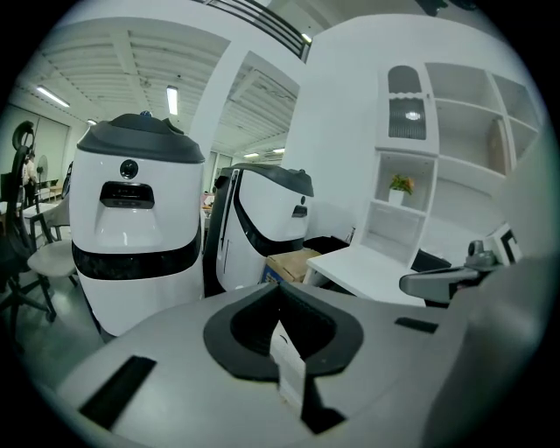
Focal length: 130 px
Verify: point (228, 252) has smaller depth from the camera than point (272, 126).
yes

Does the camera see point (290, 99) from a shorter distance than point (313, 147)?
no

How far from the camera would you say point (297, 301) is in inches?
approx. 3.2 inches

